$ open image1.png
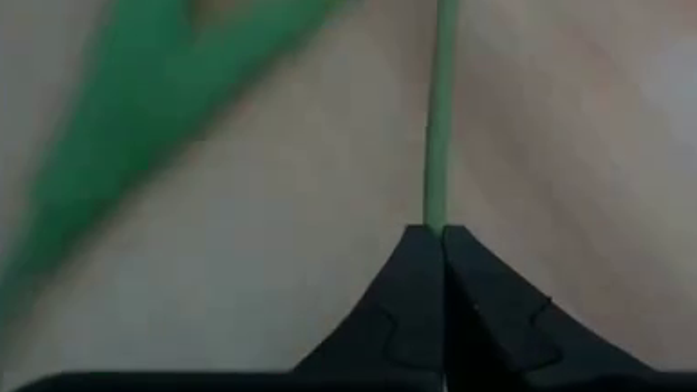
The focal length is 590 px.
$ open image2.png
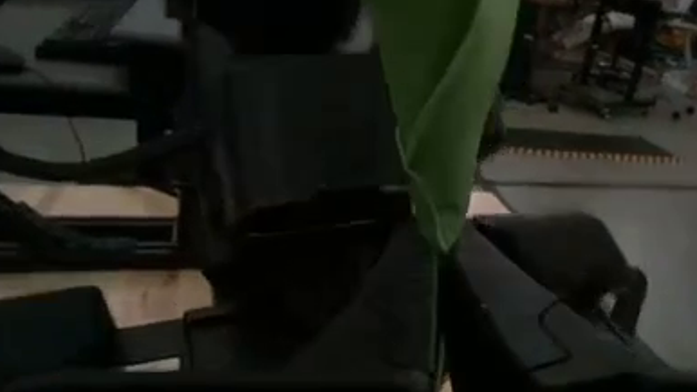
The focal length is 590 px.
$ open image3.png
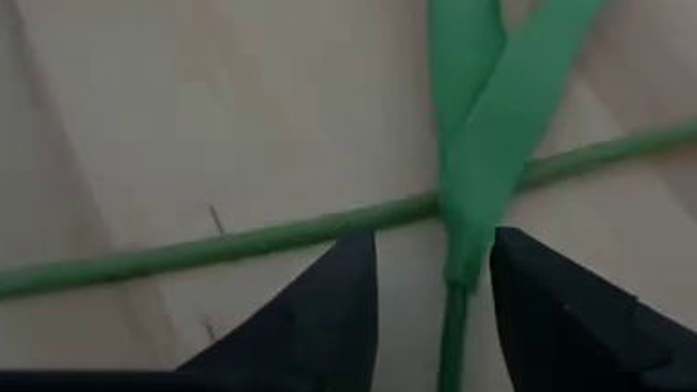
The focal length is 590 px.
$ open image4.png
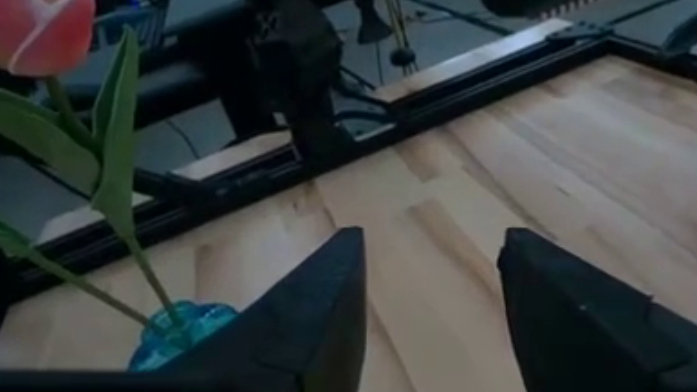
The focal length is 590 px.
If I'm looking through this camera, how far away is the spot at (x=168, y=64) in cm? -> From the lens, the spot at (x=168, y=64) is about 102.4cm away.
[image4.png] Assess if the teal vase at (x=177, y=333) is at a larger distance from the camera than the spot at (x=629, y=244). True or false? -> false
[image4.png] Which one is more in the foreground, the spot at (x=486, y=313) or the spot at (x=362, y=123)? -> Of the spot at (x=362, y=123) and the spot at (x=486, y=313), the one nearer the lens is the spot at (x=486, y=313).
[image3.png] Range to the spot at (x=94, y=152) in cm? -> From the lens, the spot at (x=94, y=152) is about 13.4cm away.
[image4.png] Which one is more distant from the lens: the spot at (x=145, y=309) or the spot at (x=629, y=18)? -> Seen from the camera, of the spot at (x=145, y=309) and the spot at (x=629, y=18) the further one is the spot at (x=629, y=18).
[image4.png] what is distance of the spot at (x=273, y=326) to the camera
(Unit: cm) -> The spot at (x=273, y=326) has a depth from the camera of 6.9cm.
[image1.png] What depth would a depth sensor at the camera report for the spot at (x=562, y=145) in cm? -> The distance from the camera to the spot at (x=562, y=145) comes out to 15.5cm.
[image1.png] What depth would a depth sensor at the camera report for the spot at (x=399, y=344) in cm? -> The camera is separated from the spot at (x=399, y=344) by 6.5cm.
